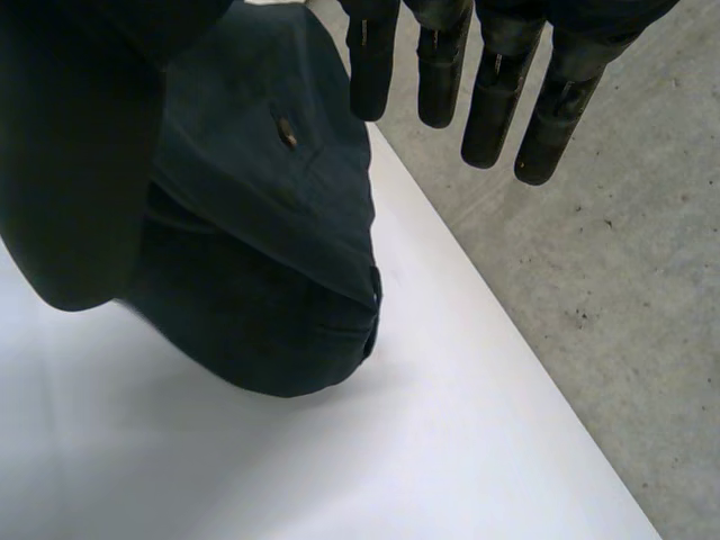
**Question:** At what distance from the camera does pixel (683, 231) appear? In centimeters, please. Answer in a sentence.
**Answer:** Pixel (683, 231) sits 49.2 centimeters from the camera.

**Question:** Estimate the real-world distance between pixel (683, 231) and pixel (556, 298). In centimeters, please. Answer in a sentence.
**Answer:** distance from pixel (683, 231) to pixel (556, 298) is roughly 15.6 centimeters

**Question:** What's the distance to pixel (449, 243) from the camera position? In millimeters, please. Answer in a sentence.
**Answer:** Measured from the camera, pixel (449, 243) is 617 millimeters away.

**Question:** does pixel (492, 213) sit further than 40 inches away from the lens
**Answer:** No

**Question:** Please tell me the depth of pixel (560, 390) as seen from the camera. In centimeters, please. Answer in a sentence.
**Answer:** The distance from the camera to pixel (560, 390) is 55.1 centimeters.

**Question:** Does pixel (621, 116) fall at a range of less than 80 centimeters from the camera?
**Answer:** Yes

